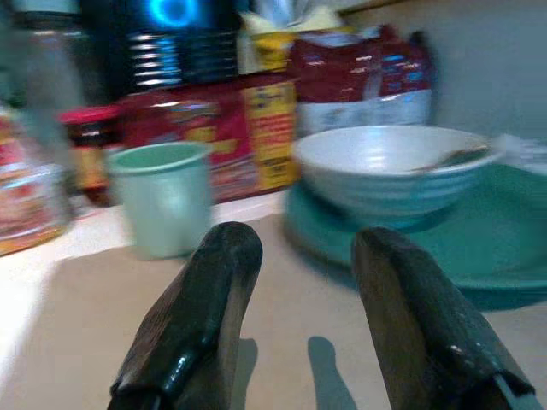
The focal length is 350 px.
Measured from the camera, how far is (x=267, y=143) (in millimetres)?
377

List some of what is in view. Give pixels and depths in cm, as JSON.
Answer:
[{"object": "cup", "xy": [161, 208], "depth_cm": 26.2}, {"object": "spoon", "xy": [450, 158], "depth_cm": 31.1}]

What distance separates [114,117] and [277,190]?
0.632ft

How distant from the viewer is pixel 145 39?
48.5 cm

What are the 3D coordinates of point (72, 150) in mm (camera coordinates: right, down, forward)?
(-219, -60, 373)

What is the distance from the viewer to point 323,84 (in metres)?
0.369

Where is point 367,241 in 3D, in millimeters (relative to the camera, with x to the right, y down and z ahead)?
(24, 9, 92)

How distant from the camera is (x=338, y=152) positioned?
0.353m

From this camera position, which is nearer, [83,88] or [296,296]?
[296,296]

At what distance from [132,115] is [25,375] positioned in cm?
23.3

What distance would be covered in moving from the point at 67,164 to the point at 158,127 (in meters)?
0.125

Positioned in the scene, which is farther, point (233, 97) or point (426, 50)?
point (426, 50)

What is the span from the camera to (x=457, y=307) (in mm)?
62

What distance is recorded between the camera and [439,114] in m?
0.415

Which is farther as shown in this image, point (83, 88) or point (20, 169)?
point (83, 88)

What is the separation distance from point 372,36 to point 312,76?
0.074 meters

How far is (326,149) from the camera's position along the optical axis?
13.65 inches

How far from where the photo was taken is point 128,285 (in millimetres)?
253
